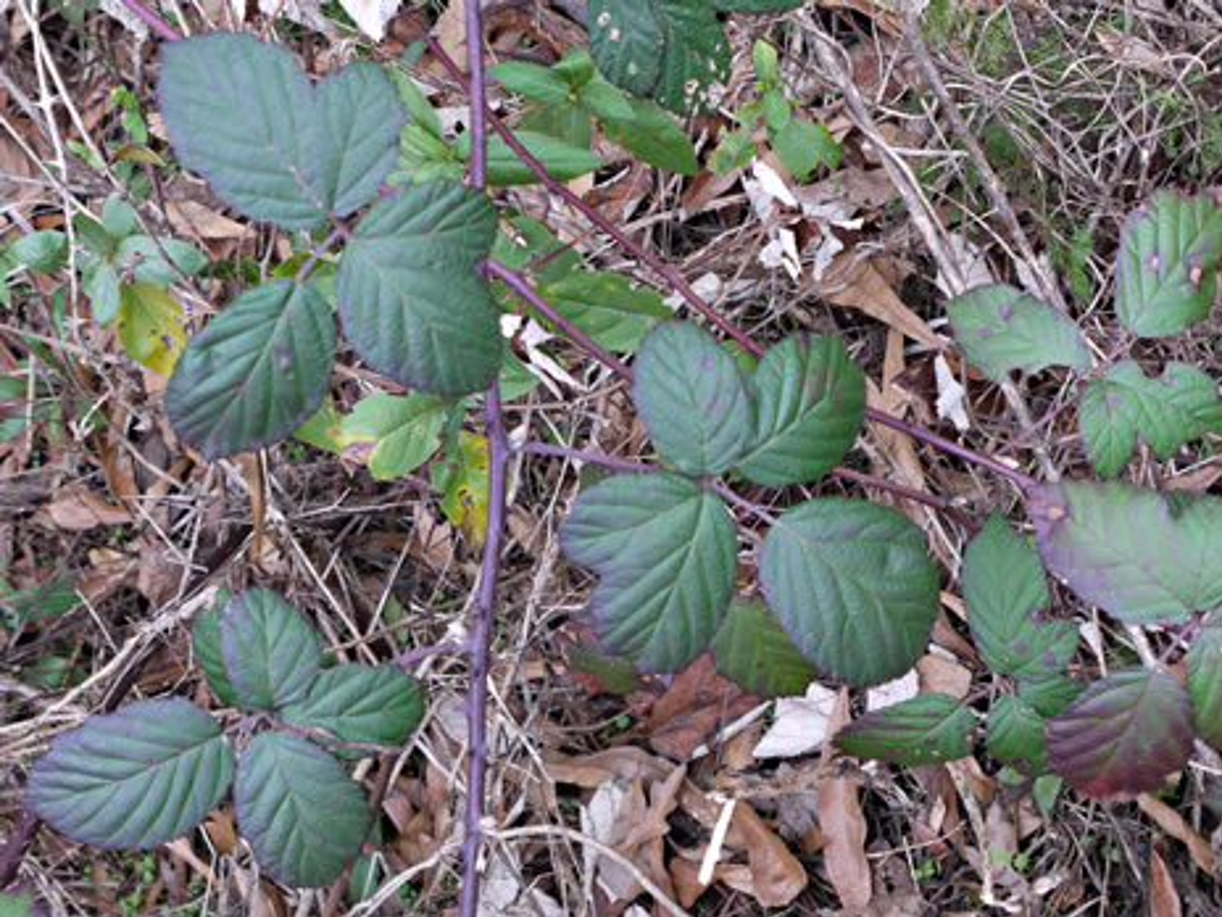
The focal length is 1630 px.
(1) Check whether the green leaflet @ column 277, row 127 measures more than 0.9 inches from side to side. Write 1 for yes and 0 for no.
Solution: 1
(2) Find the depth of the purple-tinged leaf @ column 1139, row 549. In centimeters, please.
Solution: 50.5 centimeters
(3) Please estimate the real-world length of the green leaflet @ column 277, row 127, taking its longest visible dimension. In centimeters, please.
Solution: 7.1 centimeters
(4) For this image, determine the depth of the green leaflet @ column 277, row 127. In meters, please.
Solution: 0.472 meters
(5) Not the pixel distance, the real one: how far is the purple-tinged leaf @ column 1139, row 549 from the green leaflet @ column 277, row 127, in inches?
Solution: 11.3 inches
